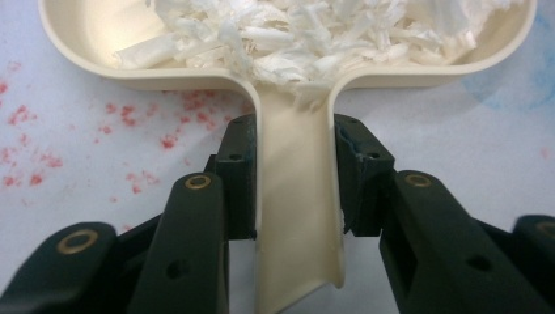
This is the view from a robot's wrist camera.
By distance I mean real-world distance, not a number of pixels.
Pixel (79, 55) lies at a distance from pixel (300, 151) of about 82 mm.
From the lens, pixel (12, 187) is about 111 mm away.
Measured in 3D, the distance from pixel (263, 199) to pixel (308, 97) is 39 mm.
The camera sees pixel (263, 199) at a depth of 97 mm.
